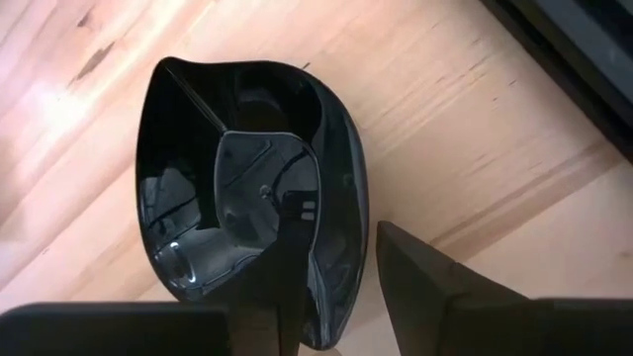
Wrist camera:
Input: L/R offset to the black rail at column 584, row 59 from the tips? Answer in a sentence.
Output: In the left-right direction, the black rail at column 584, row 59 is displaced from the claw by 60 millimeters to the right.
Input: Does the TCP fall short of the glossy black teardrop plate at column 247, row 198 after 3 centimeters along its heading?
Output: no
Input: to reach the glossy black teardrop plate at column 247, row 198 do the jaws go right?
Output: no
